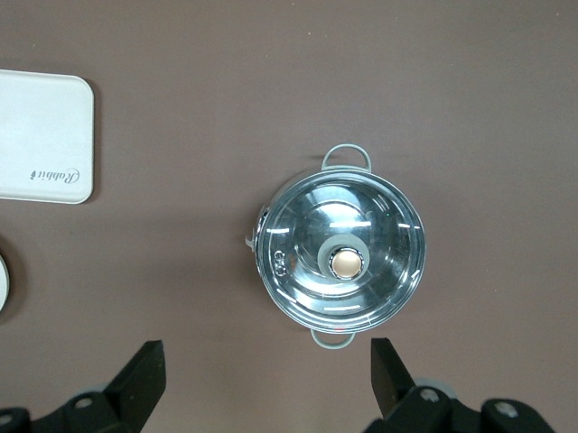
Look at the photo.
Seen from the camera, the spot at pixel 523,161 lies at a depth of 60.6 centimetres.
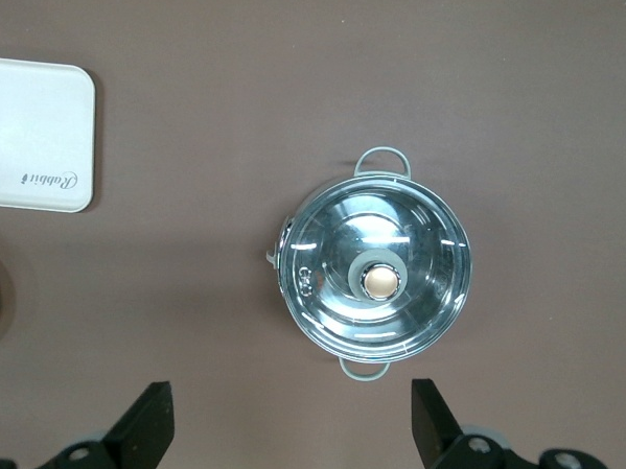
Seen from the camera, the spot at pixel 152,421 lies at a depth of 13.1 centimetres.
